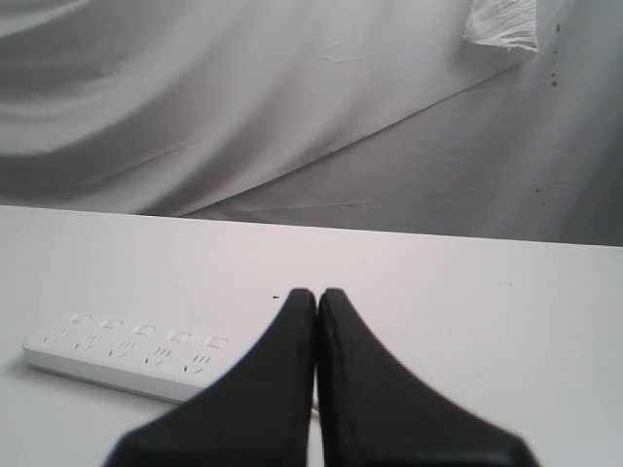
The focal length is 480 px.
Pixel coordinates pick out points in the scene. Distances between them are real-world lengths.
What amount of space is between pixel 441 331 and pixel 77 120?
54.34 inches

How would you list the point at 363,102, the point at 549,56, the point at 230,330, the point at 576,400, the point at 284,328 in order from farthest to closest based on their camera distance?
the point at 363,102 > the point at 549,56 > the point at 230,330 > the point at 576,400 > the point at 284,328

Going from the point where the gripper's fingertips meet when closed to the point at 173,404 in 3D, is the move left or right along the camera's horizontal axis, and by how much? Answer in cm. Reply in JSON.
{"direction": "left", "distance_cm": 12.2}

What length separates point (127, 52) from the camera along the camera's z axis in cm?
136.4

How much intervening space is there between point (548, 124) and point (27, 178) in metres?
1.608

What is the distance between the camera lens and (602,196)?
1115 millimetres

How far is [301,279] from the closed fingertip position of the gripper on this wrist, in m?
0.500

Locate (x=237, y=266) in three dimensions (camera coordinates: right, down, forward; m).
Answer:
(-0.102, 0.075, 0.665)

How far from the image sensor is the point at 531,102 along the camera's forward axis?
1091 millimetres

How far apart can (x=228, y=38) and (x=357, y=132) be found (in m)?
0.422

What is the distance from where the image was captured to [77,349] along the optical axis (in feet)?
1.522

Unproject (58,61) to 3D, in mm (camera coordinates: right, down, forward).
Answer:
(-747, -447, 1439)

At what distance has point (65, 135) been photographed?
1534 mm

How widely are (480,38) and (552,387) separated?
31.99 inches

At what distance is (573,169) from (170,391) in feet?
3.407

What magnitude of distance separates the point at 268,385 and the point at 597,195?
1.243 metres

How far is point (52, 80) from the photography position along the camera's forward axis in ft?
4.825

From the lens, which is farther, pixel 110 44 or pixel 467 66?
pixel 110 44

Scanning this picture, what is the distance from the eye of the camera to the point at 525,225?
1.207 meters

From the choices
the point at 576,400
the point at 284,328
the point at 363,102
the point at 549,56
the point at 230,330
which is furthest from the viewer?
the point at 363,102

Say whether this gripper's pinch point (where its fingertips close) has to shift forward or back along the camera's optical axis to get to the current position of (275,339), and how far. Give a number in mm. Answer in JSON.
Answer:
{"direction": "back", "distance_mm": 31}

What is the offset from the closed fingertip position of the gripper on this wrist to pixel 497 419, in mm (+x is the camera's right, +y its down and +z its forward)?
(149, 133, 269)

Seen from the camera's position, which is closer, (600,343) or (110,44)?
(600,343)

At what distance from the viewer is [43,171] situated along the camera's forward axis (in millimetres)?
1621

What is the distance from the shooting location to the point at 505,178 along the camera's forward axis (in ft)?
3.871

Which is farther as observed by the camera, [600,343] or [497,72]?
[497,72]

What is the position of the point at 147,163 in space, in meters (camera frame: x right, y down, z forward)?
(-0.509, -0.150, 1.502)
